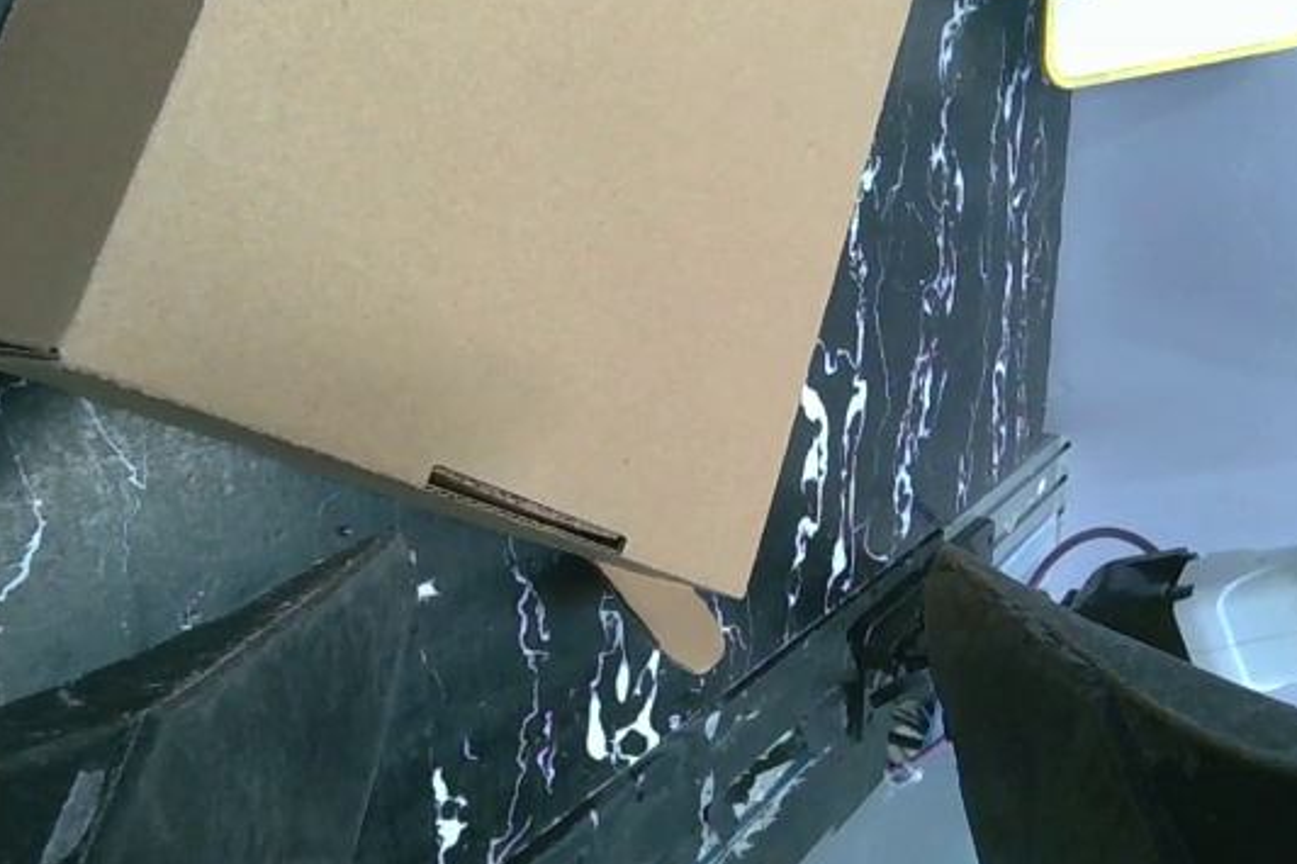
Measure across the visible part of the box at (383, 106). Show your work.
True size ≈ 19.0 cm
Edge pixels: (16, 3), (845, 237)
Size in the image = √((845 - 16)² + (237 - 3)²) = 861 px
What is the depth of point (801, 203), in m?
0.246
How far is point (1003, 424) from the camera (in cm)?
64.2
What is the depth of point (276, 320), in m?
0.135
